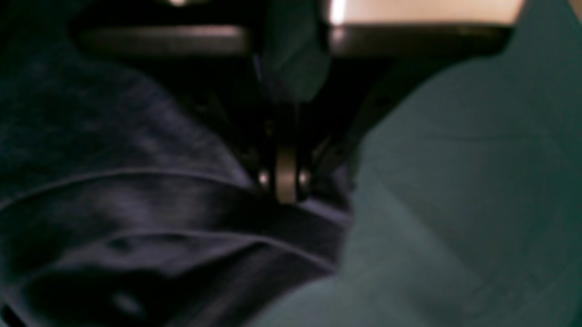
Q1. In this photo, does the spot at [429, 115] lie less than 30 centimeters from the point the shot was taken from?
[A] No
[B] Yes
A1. B

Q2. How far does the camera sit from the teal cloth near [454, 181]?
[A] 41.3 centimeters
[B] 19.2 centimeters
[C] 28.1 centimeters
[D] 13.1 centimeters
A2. B

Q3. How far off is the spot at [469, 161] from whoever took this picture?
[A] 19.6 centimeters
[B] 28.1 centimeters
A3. A

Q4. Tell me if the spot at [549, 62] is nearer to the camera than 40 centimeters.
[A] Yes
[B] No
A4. A

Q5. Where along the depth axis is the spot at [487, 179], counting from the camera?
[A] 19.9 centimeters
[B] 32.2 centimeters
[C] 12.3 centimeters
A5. A

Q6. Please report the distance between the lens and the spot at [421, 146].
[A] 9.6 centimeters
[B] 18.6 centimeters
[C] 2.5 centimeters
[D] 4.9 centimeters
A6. B

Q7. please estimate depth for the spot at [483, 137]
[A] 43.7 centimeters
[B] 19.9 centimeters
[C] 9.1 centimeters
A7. B

